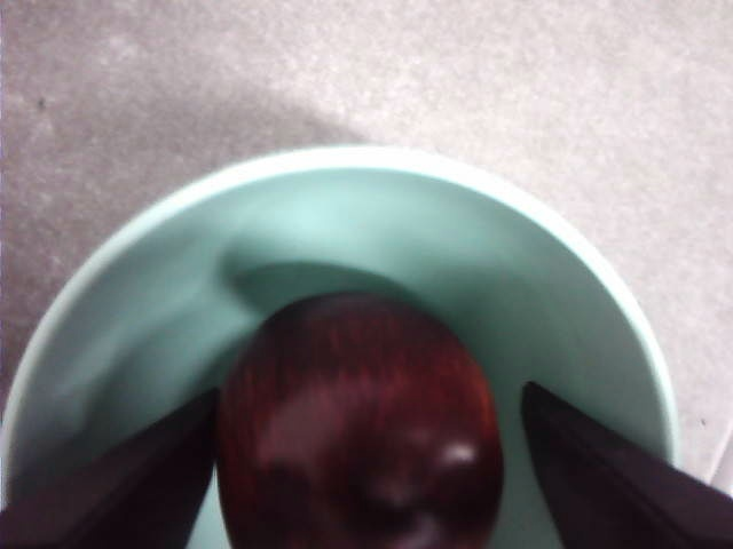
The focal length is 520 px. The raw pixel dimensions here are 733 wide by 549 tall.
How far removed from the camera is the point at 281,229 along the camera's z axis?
125mm

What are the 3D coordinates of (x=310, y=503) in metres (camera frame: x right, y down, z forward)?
(-0.010, 0.037, 0.084)

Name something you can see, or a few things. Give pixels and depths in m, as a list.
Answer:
- plum (361, 424): 0.087 m

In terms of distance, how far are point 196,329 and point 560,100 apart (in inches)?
4.82

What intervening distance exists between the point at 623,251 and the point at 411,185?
89 mm

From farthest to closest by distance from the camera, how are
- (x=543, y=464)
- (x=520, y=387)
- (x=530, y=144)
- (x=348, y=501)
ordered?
(x=530, y=144)
(x=520, y=387)
(x=543, y=464)
(x=348, y=501)

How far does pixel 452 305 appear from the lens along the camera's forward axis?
0.462ft

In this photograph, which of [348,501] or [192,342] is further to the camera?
[192,342]

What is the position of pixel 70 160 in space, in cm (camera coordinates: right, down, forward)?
(-8.1, -3.1, 13.9)

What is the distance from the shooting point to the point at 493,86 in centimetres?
15.3

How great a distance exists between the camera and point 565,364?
0.117 metres

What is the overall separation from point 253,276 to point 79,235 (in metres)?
0.050

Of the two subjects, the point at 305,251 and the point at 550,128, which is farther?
the point at 550,128

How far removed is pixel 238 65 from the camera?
5.67 inches

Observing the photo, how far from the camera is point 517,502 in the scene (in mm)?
127

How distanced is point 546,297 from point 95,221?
0.385ft

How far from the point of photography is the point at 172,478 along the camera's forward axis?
0.317 ft

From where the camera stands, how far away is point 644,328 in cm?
9.8
